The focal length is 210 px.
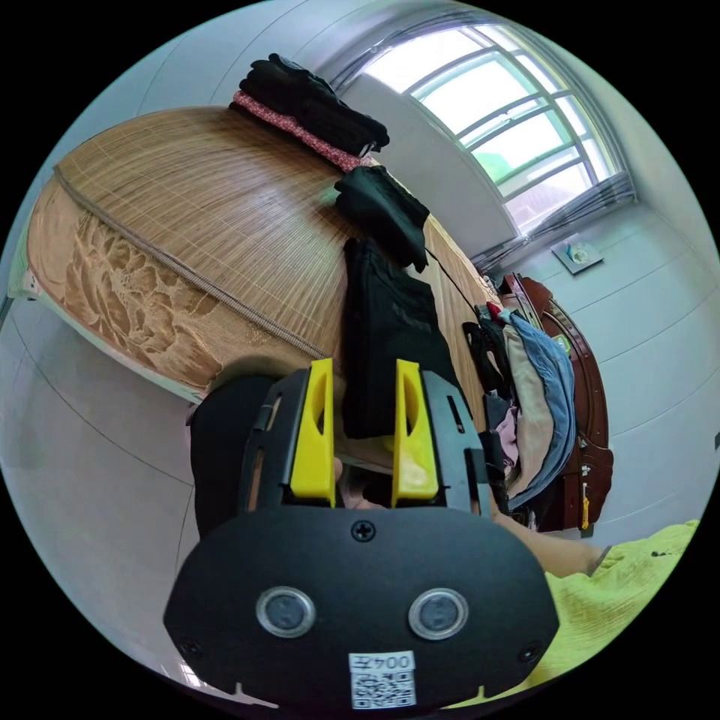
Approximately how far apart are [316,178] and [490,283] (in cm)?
288.8

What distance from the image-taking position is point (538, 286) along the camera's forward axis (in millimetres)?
2352

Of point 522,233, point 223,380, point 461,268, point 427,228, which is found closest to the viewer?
point 223,380

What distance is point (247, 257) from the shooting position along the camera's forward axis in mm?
338

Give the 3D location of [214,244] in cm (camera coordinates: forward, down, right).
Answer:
(29.6, -22.6, -27.1)

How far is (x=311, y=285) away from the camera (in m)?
0.426

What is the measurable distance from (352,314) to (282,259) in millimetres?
193

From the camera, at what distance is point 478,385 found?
92.7 cm

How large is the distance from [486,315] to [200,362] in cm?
172.9

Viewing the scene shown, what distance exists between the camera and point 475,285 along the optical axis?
6.293 feet

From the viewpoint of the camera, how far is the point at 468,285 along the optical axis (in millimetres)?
1608

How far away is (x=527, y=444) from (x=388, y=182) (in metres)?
1.420

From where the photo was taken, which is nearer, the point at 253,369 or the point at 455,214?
the point at 253,369

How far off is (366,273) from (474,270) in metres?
2.499

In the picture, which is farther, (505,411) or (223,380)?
(505,411)

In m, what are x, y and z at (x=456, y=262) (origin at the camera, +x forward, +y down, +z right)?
(1.645, -0.922, 0.844)

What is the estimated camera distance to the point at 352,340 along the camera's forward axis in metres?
0.423

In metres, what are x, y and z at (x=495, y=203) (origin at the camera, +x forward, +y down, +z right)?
(2.315, -2.544, 2.092)

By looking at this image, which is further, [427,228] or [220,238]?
[427,228]

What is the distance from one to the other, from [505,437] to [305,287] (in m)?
1.047

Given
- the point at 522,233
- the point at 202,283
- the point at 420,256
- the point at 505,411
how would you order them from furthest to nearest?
the point at 522,233
the point at 505,411
the point at 420,256
the point at 202,283

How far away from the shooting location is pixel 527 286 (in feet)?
8.063

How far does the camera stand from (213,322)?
28.9 centimetres
